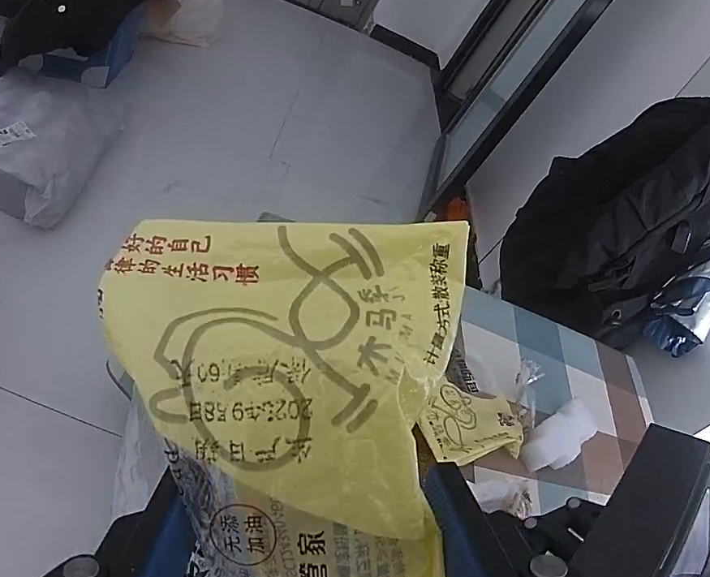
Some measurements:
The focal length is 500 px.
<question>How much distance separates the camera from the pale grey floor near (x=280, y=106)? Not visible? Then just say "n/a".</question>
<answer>The z-distance from the camera to the pale grey floor near (x=280, y=106) is 1363 mm.</answer>
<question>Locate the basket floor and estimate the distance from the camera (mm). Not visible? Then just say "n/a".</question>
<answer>n/a</answer>
